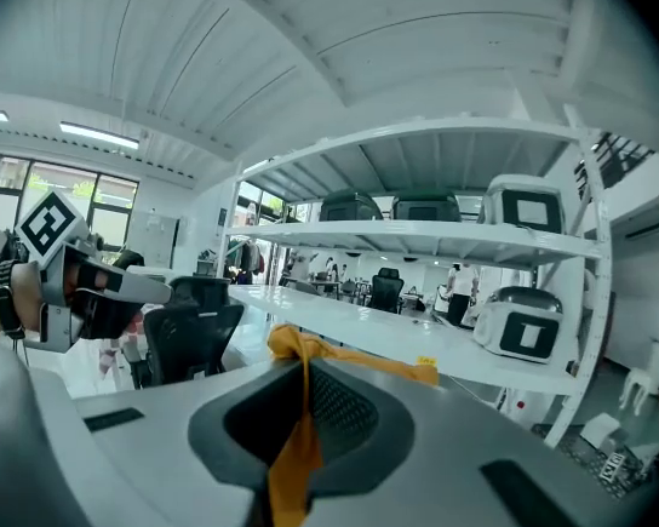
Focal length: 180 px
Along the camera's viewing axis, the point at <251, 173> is 112.9 centimetres out.
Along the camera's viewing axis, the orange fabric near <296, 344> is 10.1 centimetres out.
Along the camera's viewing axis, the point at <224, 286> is 77.9 centimetres out.
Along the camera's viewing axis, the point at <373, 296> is 282.3 centimetres out.
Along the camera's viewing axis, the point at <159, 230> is 266.1 centimetres out.
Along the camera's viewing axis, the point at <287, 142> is 180.4 centimetres out.
